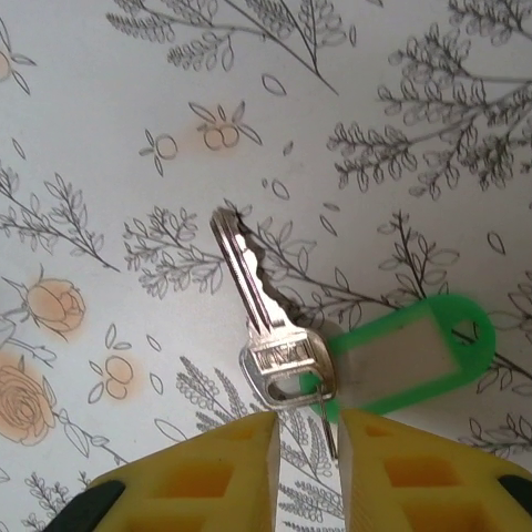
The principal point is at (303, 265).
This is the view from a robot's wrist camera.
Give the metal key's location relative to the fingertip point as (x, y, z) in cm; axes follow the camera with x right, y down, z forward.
[-0.7, -1.4, 1.7]
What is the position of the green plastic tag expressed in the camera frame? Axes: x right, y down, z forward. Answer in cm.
[1.8, 2.3, 10.6]
